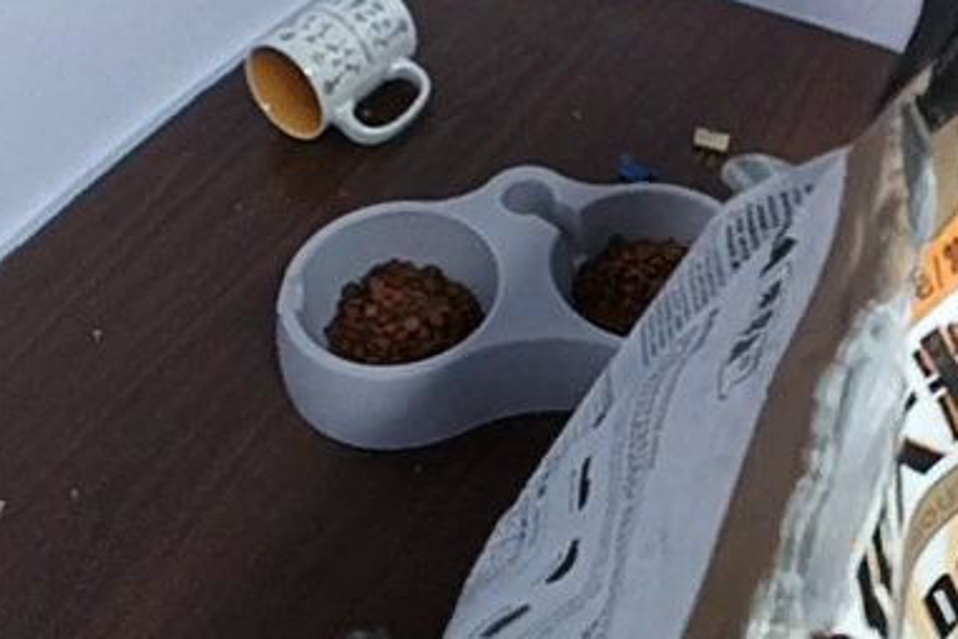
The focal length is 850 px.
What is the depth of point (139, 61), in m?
0.649
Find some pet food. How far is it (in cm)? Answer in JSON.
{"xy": [398, 310], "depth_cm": 49.5}
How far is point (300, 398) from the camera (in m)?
0.462
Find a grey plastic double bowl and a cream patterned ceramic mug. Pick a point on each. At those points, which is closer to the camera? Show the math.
Grey plastic double bowl: at (443, 398), depth ≈ 44.9 cm
Cream patterned ceramic mug: at (333, 61), depth ≈ 60.4 cm
Compare the depths: 44.9 < 60.4
Closer: grey plastic double bowl
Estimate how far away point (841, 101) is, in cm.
70.4
